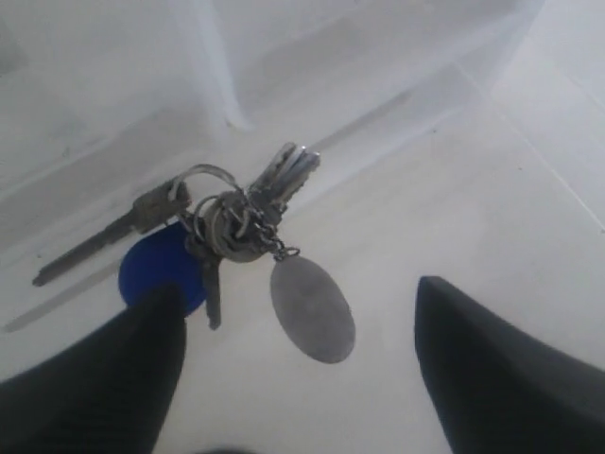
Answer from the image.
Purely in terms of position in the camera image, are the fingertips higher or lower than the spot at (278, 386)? higher
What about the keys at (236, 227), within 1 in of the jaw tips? no
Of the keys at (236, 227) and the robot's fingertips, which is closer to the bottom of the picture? the robot's fingertips
